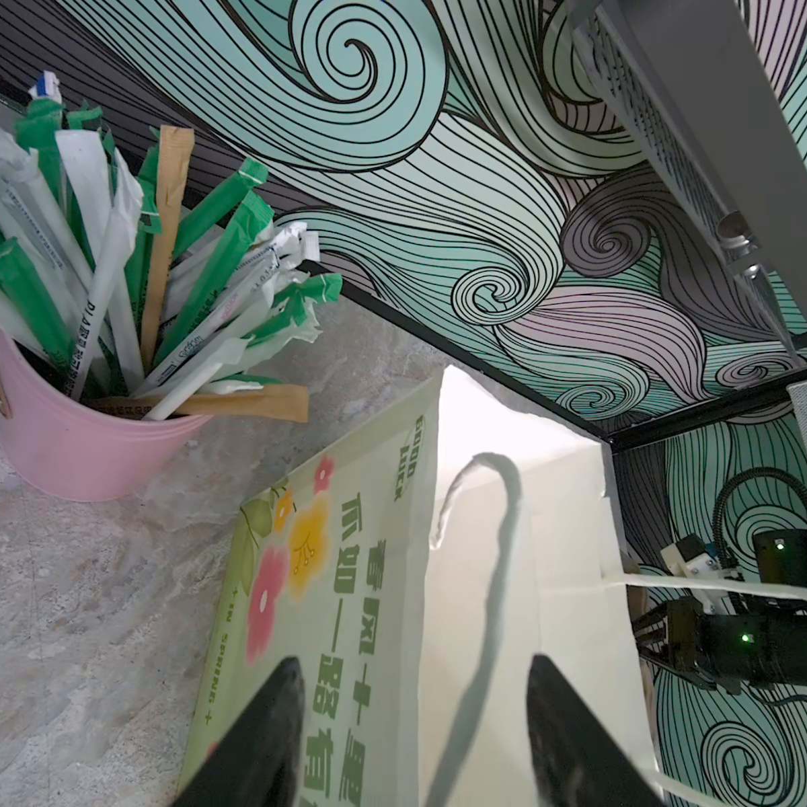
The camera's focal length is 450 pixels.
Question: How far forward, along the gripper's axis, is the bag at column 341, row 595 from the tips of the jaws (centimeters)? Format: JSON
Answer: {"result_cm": 8.2}

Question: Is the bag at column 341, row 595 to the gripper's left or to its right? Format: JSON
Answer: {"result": "left"}

